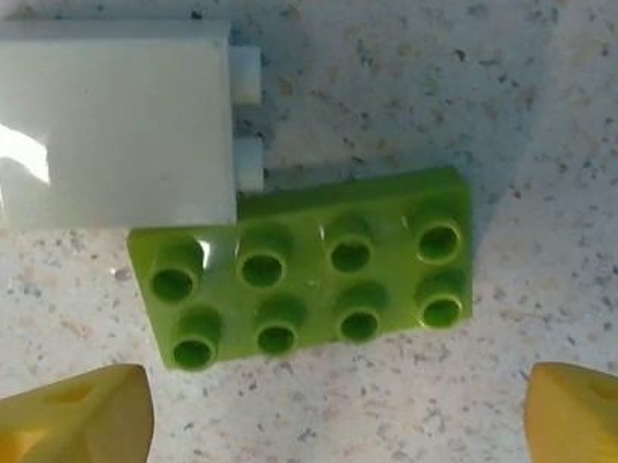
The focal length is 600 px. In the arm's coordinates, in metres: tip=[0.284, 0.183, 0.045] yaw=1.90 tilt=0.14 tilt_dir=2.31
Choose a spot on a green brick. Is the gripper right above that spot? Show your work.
Green brick: pixel (312, 289)
Going straight down, the gripper lands at: (321, 303)
Offset right in the image ≈ -0.002 m
Offset up in the image ≈ 0.004 m
Image right, in the arm's axes = (cos(yaw), sin(yaw)) = (cos(1.90), sin(1.90)) = (-0.323, 0.946)
Image up, in the arm's axes = (-sin(yaw), cos(yaw)) = (-0.946, -0.323)
Move = offset right · image right + offset up · image up = -0.002 · (-0.323, 0.946) + 0.004 · (-0.946, -0.323) = (-0.003, -0.003) m
Goal = tip + move = (0.284, 0.183) + (-0.003, -0.003) = (0.281, 0.180) m
Length of the move = √((-0.003)² + (-0.003)²) = 0.004 m
Lined up (within 0.02 m)? 0.004 < 0.02, so yes
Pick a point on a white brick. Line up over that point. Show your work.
White brick: pixel (100, 123)
Going straight down, the gripper lands at: (321, 303)
Offset right in the image ≈ -0.034 m
Offset up in the image ≈ 0.041 m
Image right, in the arm's axes = (cos(yaw), sin(yaw)) = (cos(1.90), sin(1.90)) = (-0.323, 0.946)
Image up, in the arm's axes = (-sin(yaw), cos(yaw)) = (-0.946, -0.323)
Move = offset right · image right + offset up · image up = -0.034 · (-0.323, 0.946) + 0.041 · (-0.946, -0.323) = (-0.028, -0.045) m
Goal = tip + move = (0.284, 0.183) + (-0.028, -0.045) = (0.256, 0.138) m
Length of the move = √((-0.028)² + (-0.045)²) = 0.053 m
Lined up before moving (within 0.02 m)? 0.053 ≥ 0.02, so no
